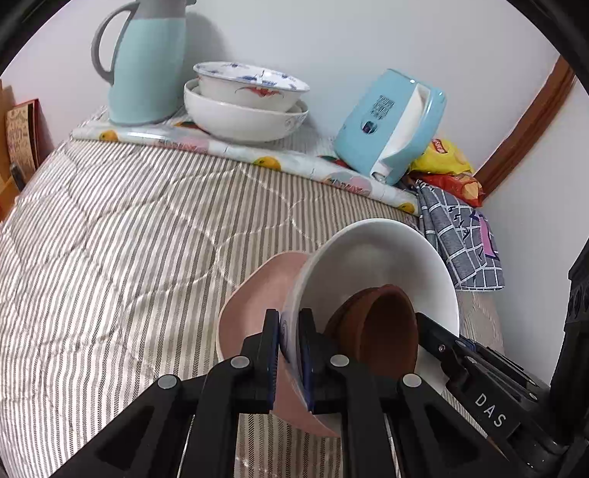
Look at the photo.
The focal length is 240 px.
Point to a white bowl. Write "unknown" for anything that's not in the picture.
Answer:
(x=372, y=257)
Point to the pink plate, then give the depth in metres. Write "unknown" for anything that's not in the picture.
Answer:
(x=257, y=295), 0.168 m
Looking at this photo, what's the depth of the striped bed at (x=111, y=234) (metres)? Tell me briefly. Write "unknown" for anything that's not in the picture.
Answer:
0.189 m from the camera.
Depth reading at the spot at pixel (x=380, y=295) (metres)? Tell me briefly.
Answer:
I'd estimate 0.115 m.
